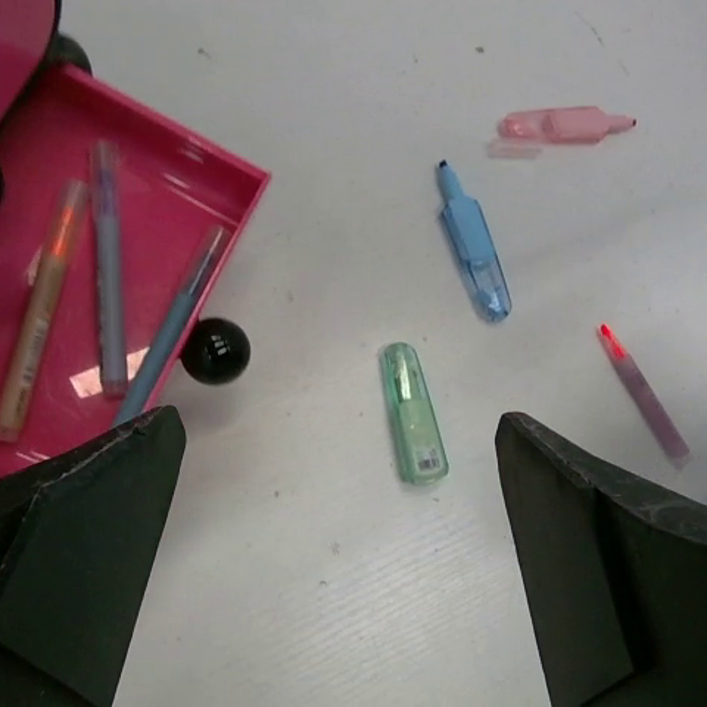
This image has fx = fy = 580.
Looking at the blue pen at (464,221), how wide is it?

1.0 in

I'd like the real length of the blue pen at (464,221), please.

4.6 in

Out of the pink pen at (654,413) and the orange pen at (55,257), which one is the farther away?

the pink pen

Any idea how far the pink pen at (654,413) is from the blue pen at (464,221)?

7.3 in

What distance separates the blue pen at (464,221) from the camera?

15.0 in

